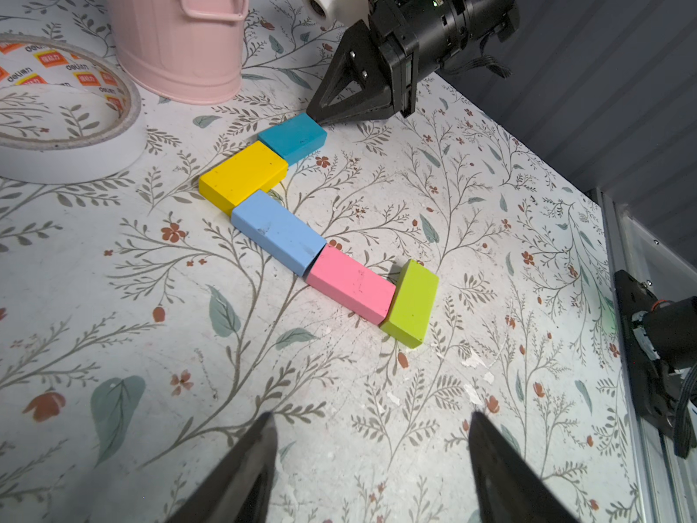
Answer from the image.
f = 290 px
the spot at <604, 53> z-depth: 411 mm
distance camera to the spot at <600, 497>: 210 mm
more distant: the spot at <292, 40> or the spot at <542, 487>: the spot at <292, 40>
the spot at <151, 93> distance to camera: 243 mm
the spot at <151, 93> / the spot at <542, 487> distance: 318 mm
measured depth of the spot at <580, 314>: 312 mm
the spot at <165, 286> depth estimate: 178 mm
